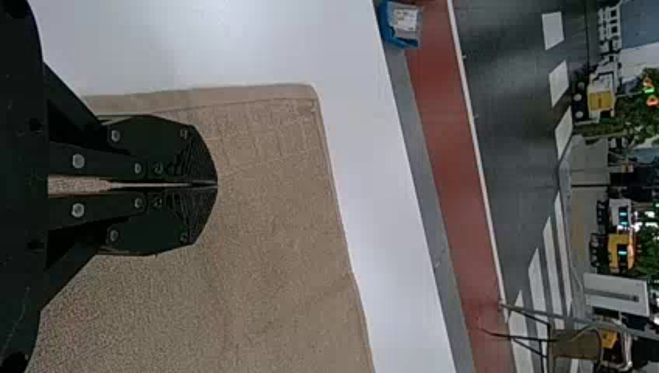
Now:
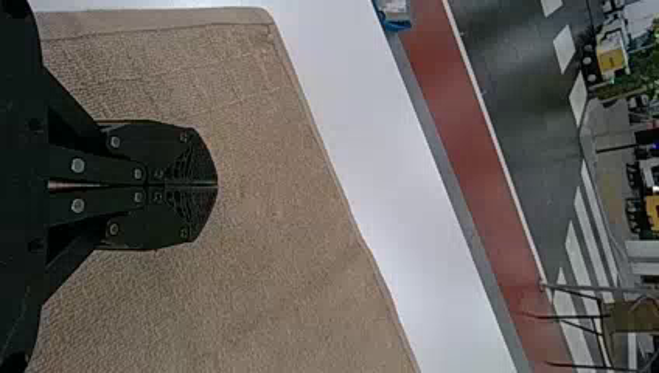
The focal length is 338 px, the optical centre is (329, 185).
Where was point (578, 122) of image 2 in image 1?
[560, 154]
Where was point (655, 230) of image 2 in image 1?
[612, 266]
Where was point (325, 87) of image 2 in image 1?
[338, 144]
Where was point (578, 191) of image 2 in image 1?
[549, 221]
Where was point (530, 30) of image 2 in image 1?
[529, 61]
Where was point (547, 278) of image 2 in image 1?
[506, 299]
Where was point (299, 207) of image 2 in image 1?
[306, 243]
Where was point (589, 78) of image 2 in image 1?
[577, 114]
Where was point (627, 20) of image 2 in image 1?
[620, 64]
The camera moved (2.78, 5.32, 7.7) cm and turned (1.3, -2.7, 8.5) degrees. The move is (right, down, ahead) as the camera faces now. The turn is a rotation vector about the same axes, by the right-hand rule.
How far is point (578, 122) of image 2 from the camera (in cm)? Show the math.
Match in image 1: (560, 154)
Lens distortion: small
Without the rotation = (560, 154) rotated by (-1.3, 2.7, -8.5) degrees = (576, 125)
Shift in y = 125 - 122 = 3 px, too small to triangulate
Depth ≈ 571.4 cm
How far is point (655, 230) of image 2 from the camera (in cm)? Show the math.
Match in image 1: (612, 266)
Lens distortion: small
Without the rotation = (612, 266) rotated by (-1.3, 2.7, -8.5) degrees = (652, 232)
Shift in x = 652 - 655 = -3 px, too small to triangulate
Depth ≈ 674.8 cm
